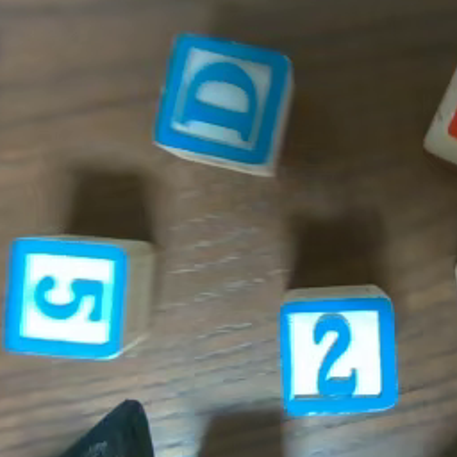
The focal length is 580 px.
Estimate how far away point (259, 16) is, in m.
0.18
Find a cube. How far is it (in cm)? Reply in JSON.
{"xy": [224, 109], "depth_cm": 15.1}
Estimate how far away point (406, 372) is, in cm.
18.2
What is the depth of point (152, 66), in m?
0.18
